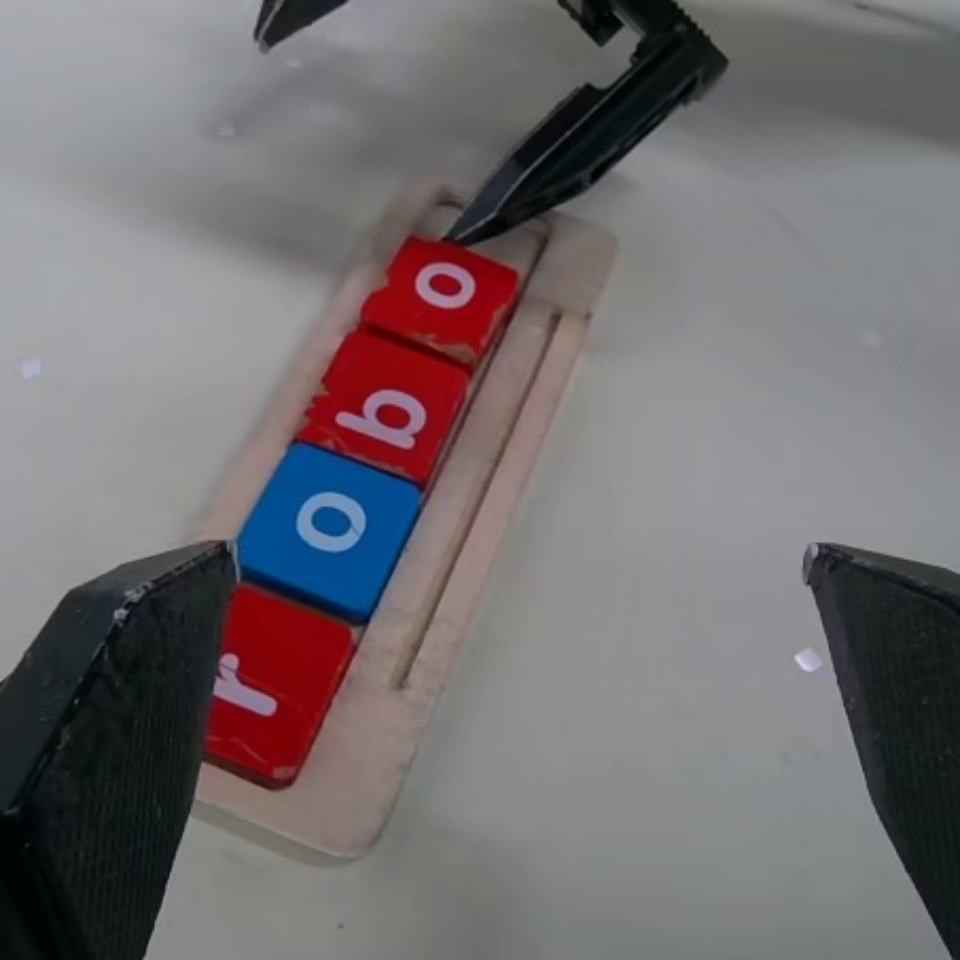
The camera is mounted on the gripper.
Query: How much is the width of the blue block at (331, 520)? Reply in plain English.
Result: The true width of the blue block at (331, 520) is 3.1 cm.
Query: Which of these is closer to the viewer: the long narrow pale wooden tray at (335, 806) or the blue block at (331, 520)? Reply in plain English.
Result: In this photo, of the long narrow pale wooden tray at (335, 806) and the blue block at (331, 520), the one closer to the camera is the long narrow pale wooden tray.
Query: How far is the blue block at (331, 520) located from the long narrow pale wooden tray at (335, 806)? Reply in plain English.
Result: Straight-line distance, the blue block at (331, 520) to the long narrow pale wooden tray at (335, 806): 5.6 cm.
